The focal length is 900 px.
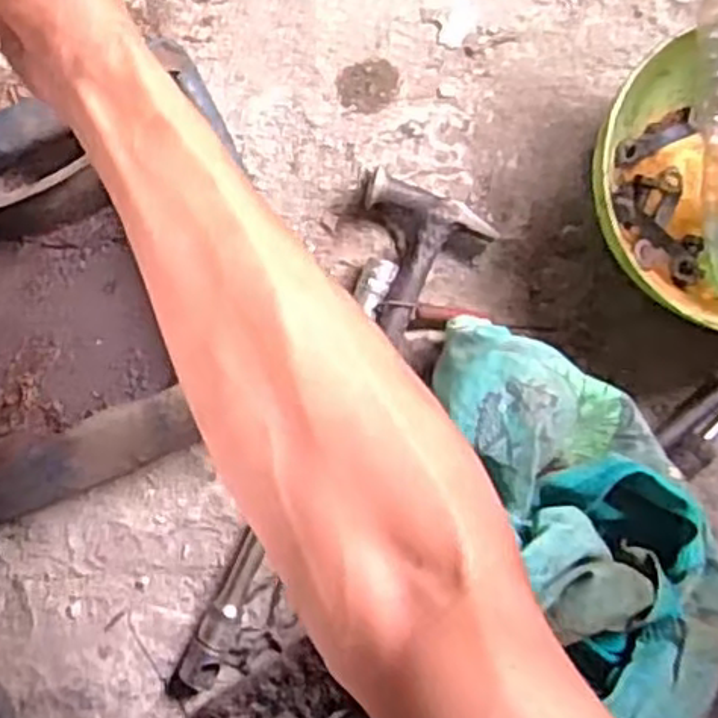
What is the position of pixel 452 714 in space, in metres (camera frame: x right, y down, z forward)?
(0.024, 0.096, 0.257)

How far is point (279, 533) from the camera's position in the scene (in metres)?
0.317

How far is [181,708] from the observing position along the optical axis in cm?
60.5

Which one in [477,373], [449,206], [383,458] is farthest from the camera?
[449,206]

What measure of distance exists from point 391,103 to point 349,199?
0.074 metres

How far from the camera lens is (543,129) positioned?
62.3cm

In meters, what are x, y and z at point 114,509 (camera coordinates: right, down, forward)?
(-0.167, 0.101, 0.599)

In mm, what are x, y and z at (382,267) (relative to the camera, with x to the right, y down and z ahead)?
(13, -63, 601)

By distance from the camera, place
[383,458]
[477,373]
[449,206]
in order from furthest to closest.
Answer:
[449,206], [477,373], [383,458]

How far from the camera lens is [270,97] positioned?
61.6 cm

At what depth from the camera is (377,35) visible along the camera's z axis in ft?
2.028

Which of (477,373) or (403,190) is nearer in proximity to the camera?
(477,373)

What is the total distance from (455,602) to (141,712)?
15.29 inches

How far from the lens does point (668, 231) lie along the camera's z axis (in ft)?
2.058

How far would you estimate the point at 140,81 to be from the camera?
13.78 inches

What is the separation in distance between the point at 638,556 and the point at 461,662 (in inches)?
12.85

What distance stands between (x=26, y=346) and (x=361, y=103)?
28.6 centimetres

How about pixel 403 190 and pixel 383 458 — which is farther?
pixel 403 190

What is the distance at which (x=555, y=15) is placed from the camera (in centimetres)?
62.5

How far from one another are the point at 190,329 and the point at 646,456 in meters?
0.335

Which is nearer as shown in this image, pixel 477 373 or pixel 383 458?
pixel 383 458

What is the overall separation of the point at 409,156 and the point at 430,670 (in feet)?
1.364

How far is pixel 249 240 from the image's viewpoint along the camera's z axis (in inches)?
13.04
